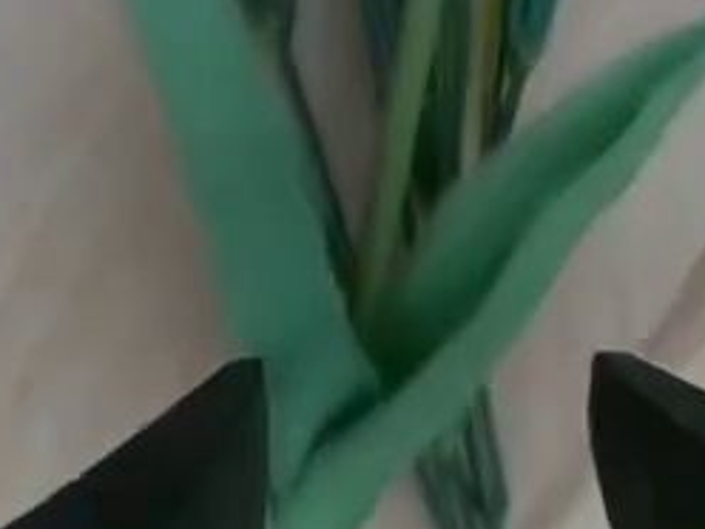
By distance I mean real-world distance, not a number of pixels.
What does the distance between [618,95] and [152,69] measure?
7.0cm

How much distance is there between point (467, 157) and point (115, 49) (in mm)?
54

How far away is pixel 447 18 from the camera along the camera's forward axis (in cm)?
13.6

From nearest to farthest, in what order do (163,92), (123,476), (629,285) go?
(123,476)
(163,92)
(629,285)

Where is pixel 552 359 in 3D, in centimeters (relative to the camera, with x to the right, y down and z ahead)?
(3.3, 1.5, 15.2)

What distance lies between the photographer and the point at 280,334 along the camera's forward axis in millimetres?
134

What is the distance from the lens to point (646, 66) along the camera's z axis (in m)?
0.143

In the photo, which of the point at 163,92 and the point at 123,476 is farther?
the point at 163,92

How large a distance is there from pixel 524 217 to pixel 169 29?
0.057m

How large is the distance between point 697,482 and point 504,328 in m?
0.056

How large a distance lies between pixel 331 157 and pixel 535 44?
37 mm

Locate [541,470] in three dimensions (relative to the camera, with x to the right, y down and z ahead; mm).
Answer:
(31, 34, 154)

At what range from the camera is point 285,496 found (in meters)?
0.138

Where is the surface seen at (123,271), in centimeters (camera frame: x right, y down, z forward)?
(-3.4, 0.1, 13.6)

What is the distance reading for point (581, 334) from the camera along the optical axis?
15.2 cm

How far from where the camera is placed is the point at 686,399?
0.091 metres

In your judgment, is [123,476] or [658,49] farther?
[658,49]

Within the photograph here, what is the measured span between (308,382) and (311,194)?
0.090ft

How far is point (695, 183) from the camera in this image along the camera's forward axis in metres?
0.152

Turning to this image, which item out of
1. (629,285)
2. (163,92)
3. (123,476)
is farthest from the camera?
(629,285)

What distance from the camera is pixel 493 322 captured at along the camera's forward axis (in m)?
0.135

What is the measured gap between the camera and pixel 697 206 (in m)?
0.152

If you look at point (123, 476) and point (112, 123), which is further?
point (112, 123)
